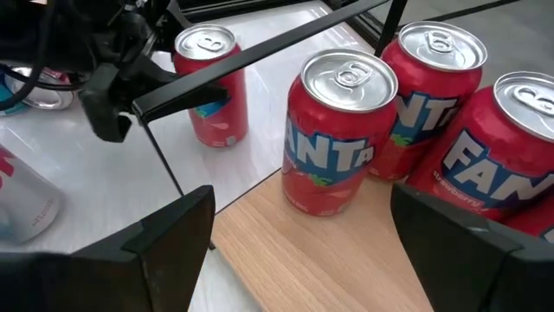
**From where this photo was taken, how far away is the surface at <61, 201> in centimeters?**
It's about 28.3 centimeters away.

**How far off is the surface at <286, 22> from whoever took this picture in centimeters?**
It's 51.1 centimeters away.

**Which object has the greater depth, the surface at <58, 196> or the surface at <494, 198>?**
The surface at <58, 196>, by depth.

